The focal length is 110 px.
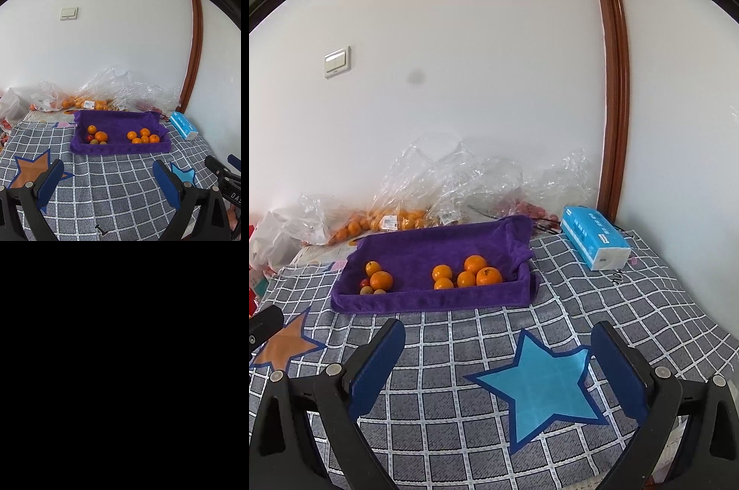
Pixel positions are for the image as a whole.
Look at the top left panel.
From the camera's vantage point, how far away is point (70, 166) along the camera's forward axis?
265 millimetres

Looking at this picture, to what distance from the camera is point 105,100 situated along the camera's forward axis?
0.573 m

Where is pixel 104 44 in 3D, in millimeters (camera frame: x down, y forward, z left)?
(-391, 483, 70)

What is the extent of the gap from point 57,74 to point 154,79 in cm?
56.0

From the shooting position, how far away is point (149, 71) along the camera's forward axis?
2.017 ft

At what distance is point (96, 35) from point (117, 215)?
69.3 cm

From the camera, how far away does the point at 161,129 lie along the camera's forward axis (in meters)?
0.444

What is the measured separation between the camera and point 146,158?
0.351m

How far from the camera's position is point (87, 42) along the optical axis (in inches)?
18.02

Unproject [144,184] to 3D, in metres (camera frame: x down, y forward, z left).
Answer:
(0.164, 0.259, -0.066)

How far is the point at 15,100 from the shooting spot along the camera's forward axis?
389 millimetres

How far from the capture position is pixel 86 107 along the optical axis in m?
0.531

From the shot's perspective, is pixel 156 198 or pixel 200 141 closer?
pixel 156 198

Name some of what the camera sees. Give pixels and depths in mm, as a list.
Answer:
- purple tray (119, 146): 330 mm
- checked cloth (110, 185): 243 mm

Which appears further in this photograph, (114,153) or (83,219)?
(114,153)

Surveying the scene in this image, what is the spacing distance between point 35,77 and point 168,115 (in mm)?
808

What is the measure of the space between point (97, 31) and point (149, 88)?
1.286ft

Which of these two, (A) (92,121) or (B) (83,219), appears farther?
(A) (92,121)
